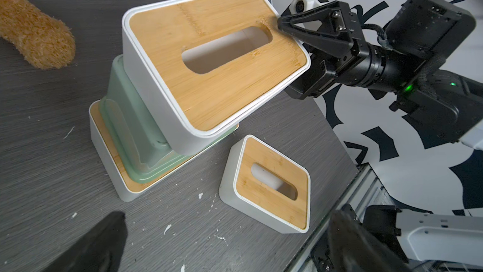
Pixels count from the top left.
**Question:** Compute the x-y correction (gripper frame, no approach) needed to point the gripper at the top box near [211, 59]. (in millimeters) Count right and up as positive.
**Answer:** [-11, 33]

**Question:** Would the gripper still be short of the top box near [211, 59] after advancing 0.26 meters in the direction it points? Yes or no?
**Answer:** no

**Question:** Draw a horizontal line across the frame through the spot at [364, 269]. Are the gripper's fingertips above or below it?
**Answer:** above

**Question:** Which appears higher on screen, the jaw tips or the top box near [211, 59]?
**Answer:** the top box near [211, 59]

